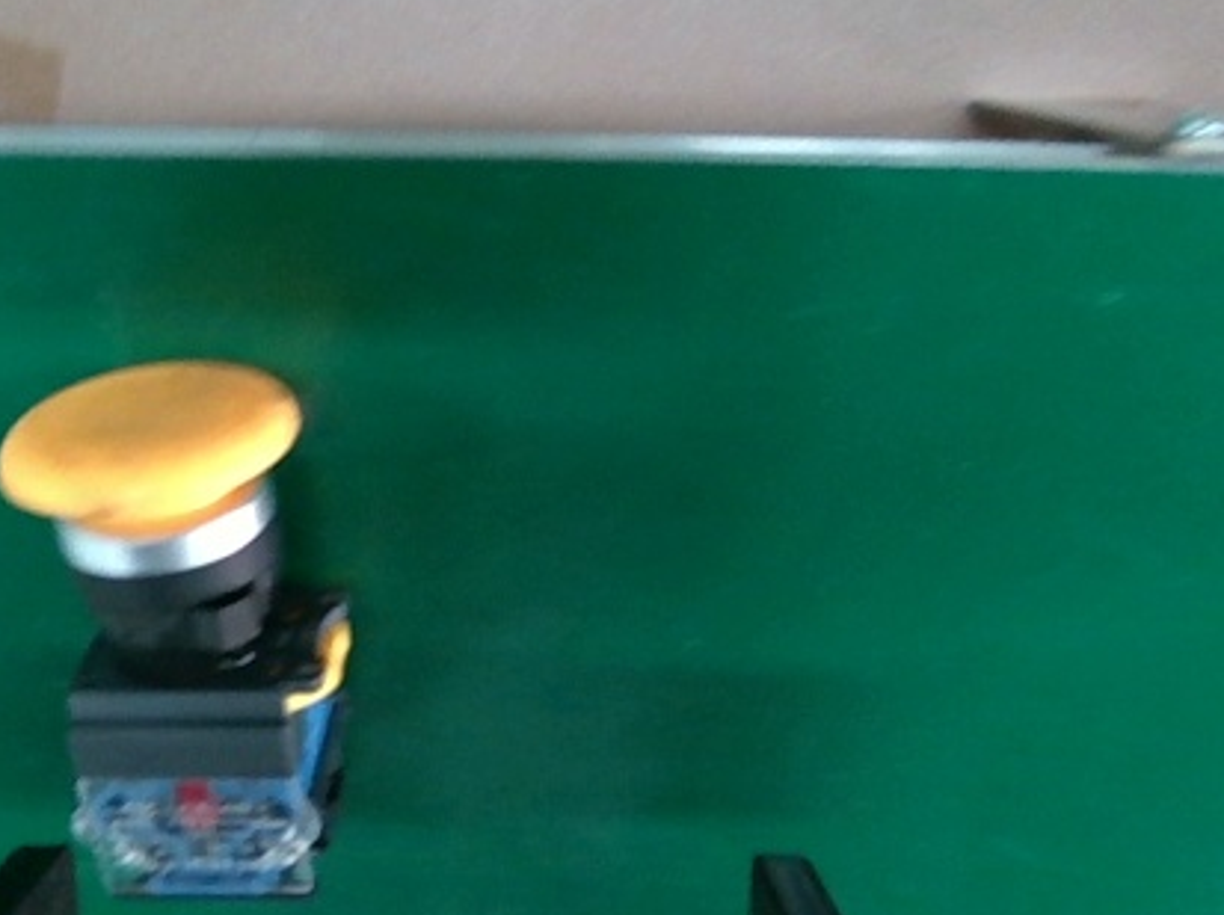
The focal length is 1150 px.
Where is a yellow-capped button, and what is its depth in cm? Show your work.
Position in the image: (146, 448)
Edge pixels: (1, 450), (285, 450)
Size in pixels = 285 - 1 = 284 px
Real size ≈ 3.7 cm
Depth = focal length × real size / size in pixels = 1150 × 3.7 / 284 = 15.0 cm
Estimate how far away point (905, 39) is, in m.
0.212
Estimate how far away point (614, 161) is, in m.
0.153
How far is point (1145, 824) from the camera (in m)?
0.192
